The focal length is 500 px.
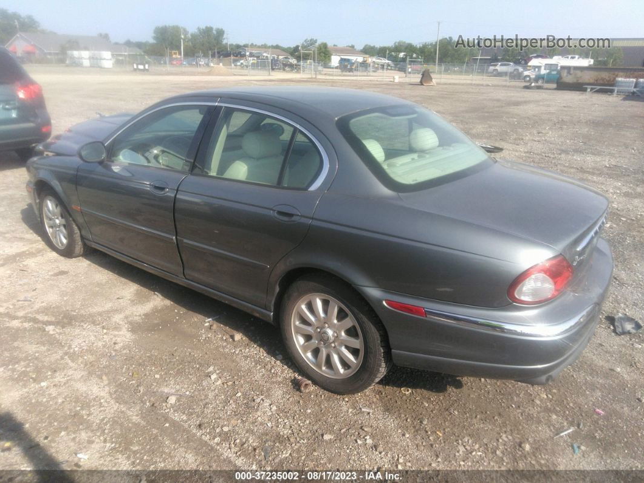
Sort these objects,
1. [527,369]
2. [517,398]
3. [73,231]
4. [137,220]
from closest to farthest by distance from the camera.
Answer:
[527,369] → [517,398] → [137,220] → [73,231]

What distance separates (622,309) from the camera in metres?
3.91

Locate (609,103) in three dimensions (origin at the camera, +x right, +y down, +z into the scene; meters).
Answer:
(12.51, -6.01, 21.81)

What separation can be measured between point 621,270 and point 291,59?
78734 mm

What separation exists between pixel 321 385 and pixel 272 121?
5.68 ft

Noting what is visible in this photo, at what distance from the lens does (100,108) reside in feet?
49.7

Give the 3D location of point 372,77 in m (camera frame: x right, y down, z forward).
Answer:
(4.83, -15.60, 47.59)

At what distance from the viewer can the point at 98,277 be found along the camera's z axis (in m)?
4.59

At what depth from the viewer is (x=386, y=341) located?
9.07ft

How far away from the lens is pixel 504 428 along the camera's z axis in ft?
9.08

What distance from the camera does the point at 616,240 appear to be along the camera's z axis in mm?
5230

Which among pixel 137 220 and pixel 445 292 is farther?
pixel 137 220

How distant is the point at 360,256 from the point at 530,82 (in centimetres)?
3944

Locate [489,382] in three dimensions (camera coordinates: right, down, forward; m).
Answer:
(1.06, 0.89, 3.16)

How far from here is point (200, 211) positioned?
3.37 meters

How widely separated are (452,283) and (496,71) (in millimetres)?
51187

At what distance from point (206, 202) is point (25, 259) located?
2.70 metres

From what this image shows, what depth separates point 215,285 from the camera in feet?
11.6

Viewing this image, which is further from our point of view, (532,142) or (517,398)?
(532,142)

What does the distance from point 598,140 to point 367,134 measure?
10693 millimetres

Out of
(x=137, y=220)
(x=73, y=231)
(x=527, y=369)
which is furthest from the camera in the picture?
(x=73, y=231)

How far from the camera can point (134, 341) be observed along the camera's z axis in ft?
11.8

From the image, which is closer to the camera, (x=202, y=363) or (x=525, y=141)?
(x=202, y=363)
